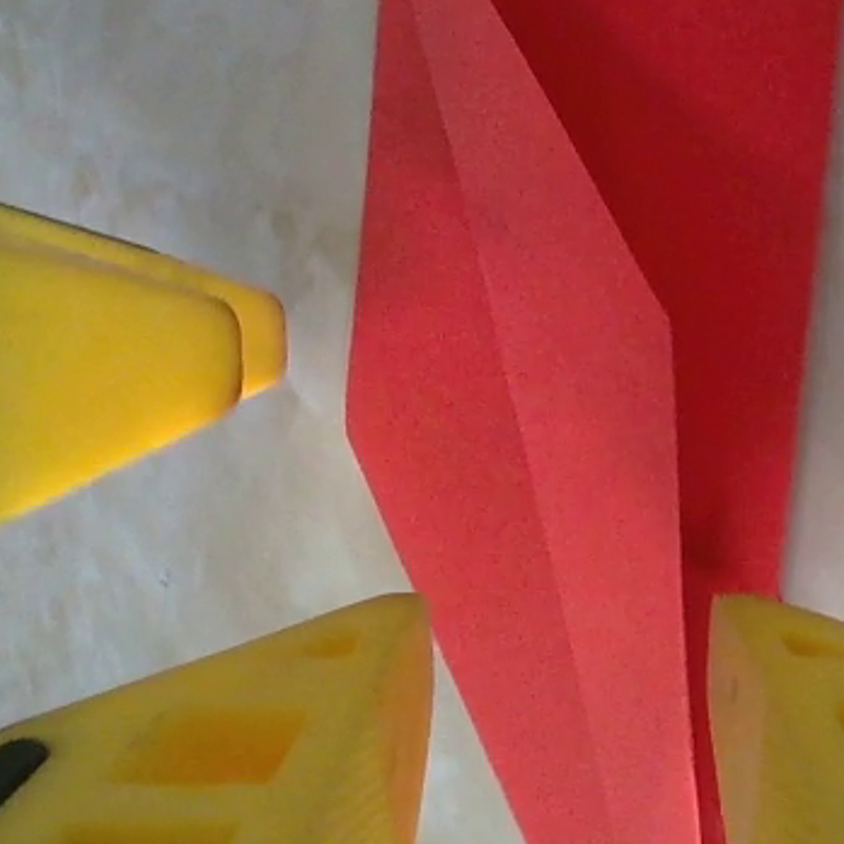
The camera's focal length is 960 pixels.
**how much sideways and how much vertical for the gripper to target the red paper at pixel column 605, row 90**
right: 0.2 in; up: 1.4 in

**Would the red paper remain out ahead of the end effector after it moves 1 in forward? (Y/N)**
Y

